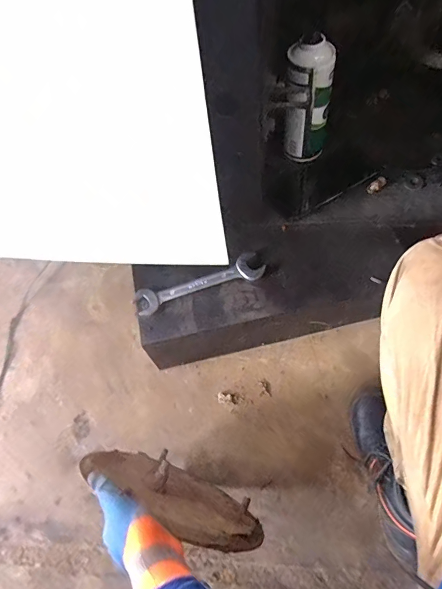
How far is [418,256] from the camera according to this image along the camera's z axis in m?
0.45

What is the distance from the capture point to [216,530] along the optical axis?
506 millimetres

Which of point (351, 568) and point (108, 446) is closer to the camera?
point (351, 568)

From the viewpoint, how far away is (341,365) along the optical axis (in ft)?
2.66

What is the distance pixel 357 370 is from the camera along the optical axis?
2.600ft

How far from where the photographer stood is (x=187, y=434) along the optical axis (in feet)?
2.55

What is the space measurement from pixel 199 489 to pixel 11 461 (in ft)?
1.33

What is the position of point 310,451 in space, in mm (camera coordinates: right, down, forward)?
(169, 298, 739)

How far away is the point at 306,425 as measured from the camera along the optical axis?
2.503 ft

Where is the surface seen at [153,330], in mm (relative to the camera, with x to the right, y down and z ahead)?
(-129, 68, 743)

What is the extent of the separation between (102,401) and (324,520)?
49.0 cm

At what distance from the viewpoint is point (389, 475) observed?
1.944ft

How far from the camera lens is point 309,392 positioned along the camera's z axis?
2.614 ft

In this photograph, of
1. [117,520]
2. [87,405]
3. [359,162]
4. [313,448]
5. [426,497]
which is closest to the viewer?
[426,497]

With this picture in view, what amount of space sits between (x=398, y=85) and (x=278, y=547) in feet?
2.49

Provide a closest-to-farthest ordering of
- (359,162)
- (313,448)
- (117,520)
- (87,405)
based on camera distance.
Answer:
(117,520) → (359,162) → (313,448) → (87,405)

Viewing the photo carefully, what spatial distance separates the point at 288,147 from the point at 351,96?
0.12 m

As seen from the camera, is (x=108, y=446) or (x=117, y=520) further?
(x=108, y=446)

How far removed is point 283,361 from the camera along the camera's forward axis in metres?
0.83

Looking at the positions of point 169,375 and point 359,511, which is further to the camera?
point 169,375

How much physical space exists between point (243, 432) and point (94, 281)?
20.17 inches

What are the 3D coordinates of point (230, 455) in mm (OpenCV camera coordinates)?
(18, 311, 752)

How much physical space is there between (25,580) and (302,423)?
22.20 inches
